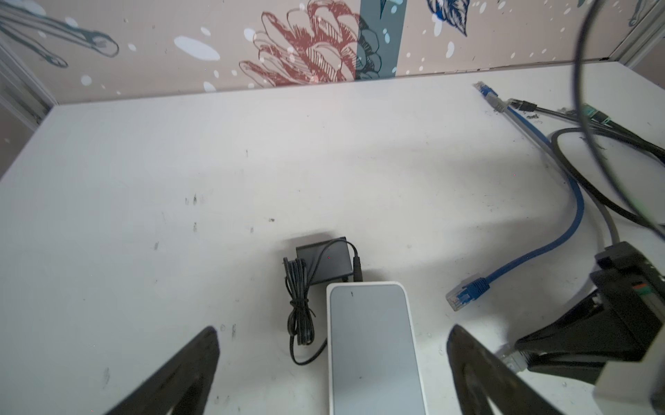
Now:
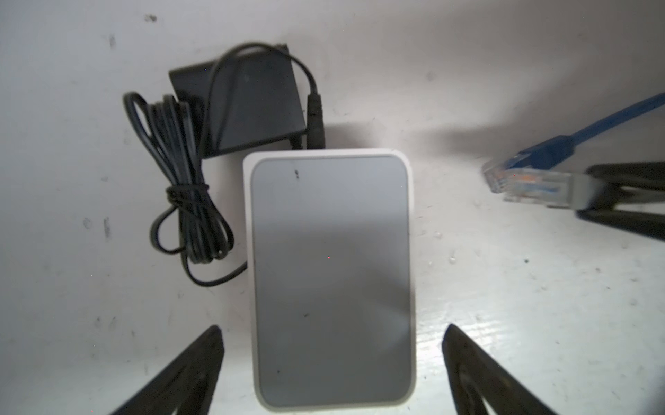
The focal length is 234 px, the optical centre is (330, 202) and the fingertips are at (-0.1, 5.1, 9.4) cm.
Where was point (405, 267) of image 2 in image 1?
[412, 348]
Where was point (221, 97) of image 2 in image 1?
[316, 258]
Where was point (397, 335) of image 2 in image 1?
[412, 389]
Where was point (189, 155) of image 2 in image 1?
[304, 284]
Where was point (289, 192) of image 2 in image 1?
[349, 303]
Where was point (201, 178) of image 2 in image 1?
[306, 296]
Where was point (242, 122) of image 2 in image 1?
[325, 269]
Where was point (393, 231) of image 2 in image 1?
[402, 324]
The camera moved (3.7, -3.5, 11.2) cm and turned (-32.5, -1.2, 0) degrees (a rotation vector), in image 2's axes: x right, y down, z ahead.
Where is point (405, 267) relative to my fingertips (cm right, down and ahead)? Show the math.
Same point in image 1: (412, 348)
Lens distortion: small, but non-square pixels can throw off triangulation
Depth by eye ~ 9.8 cm
Right of the camera = (x - centre x) * depth / focal length = (405 - 330) * 9.8 / 234 = 3.1 cm
Down from the camera = (y - centre y) * depth / focal length = (267 - 202) * 9.8 / 234 = 2.7 cm
From the fingertips = (right, down, depth) - fingertips = (3.1, 2.7, 9.8) - (-0.1, 5.1, 9.4) = (3.2, -2.4, 0.4) cm
Between the fingers? no
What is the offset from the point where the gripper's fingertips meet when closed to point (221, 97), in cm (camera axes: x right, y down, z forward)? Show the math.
Same point in image 1: (316, 258)
Lens distortion: small
With the camera's turn undone = (316, 258) rotated by (32.5, 1.2, 0) degrees = (321, 121)
Disparity in x = 321 - 221 = 100 px
Pixels from centre = 321 - 330 = -9 px
Depth = (focal length * move right - pixels from centre * move ahead) / disparity = (234 * 3.7 - (-9) * 11.2) / 100 = (865.8 - (-100.8)) / 100 = 966.6 / 100 = 9.7 cm
Right of the camera ~ -4.5 cm
Down from the camera ~ -4.1 cm
From the fingertips = (right, down, depth) - fingertips = (-4.5, -4.1, 9.7) - (-0.1, 5.1, 9.4) = (-4.4, -9.2, 0.3) cm
Between the fingers? no
